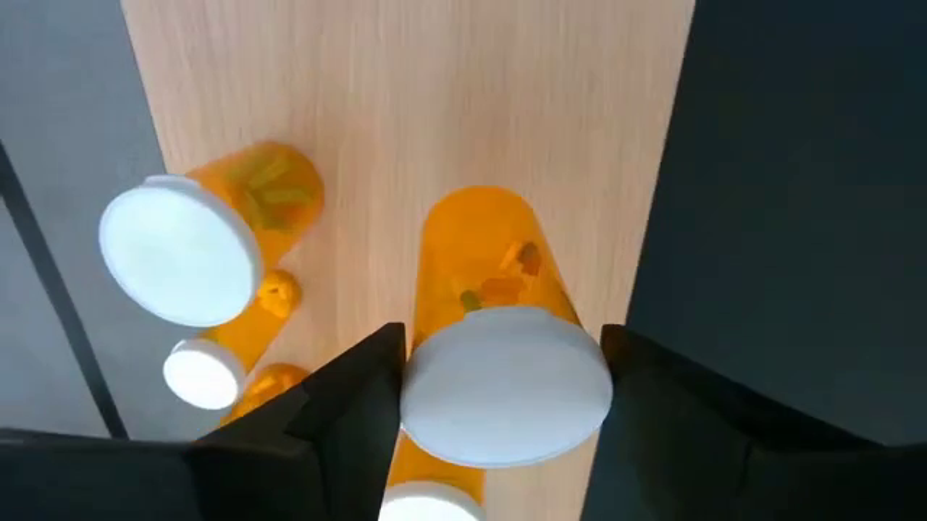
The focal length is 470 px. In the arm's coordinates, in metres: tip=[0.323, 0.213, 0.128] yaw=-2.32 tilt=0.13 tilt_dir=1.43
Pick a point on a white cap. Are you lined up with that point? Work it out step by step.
White cap: pixel (507, 388)
Going straight down, the gripper lands at: (511, 347)
Error right in the picture ≈ -0.001 m
Error up in the picture ≈ 0.005 m (measured parallel to the ground, though from here the point appears below the landing spot)
Picture right, in the arm's axes = (cos(yaw), sin(yaw)) = (cos(-2.32), sin(-2.32)) = (-0.681, -0.732)
Picture up, in the arm's axes = (-sin(yaw), cos(yaw)) = (0.732, -0.681)
Move = error right · picture right + error up · picture up = -0.001 · (-0.681, -0.732) + 0.005 · (0.732, -0.681) = (0.004, -0.003) m
Target = tip + move = (0.323, 0.213) + (0.004, -0.003) = (0.327, 0.210) m
Length of the move = √(0.004² + (-0.003)²) = 0.005 m
Lined up (within 0.02 m)? 0.005 < 0.02, so yes
